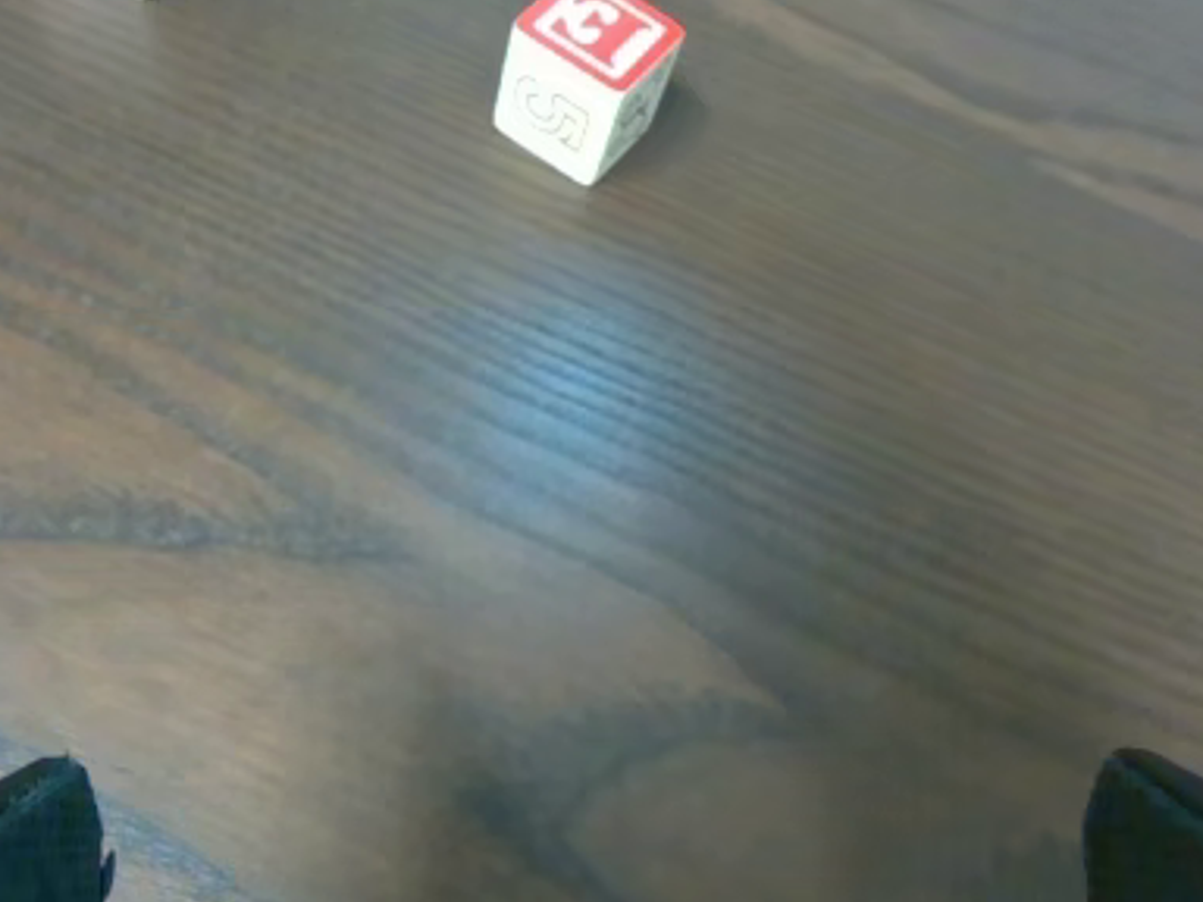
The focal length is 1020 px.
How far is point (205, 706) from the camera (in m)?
0.174
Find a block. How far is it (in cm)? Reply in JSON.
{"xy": [596, 45], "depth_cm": 22.1}
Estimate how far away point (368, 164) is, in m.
0.231
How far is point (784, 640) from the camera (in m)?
0.203
